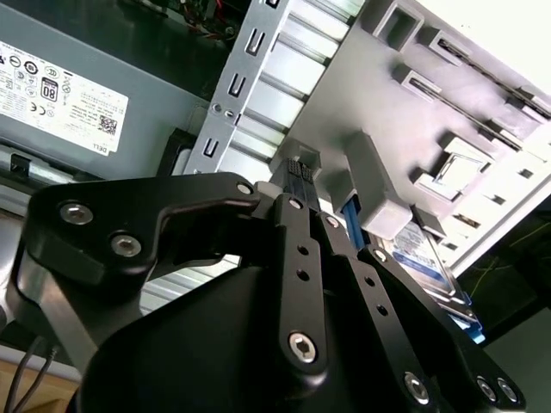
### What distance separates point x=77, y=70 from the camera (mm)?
183

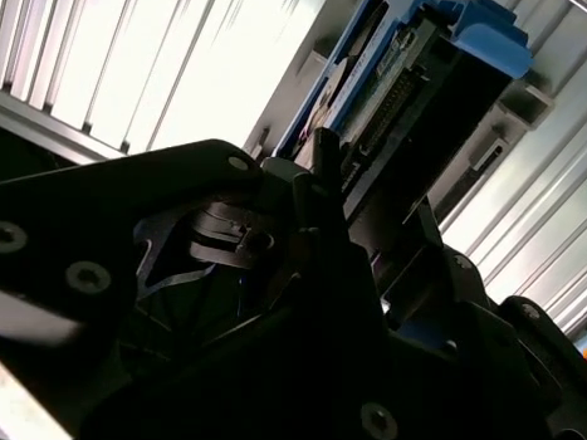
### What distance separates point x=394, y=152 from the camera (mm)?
127

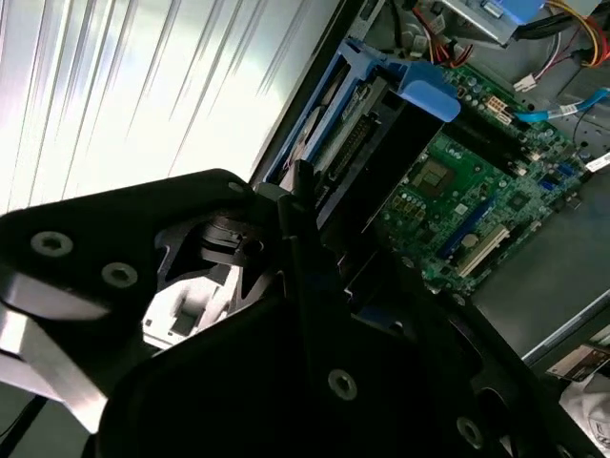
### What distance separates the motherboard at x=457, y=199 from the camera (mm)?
467

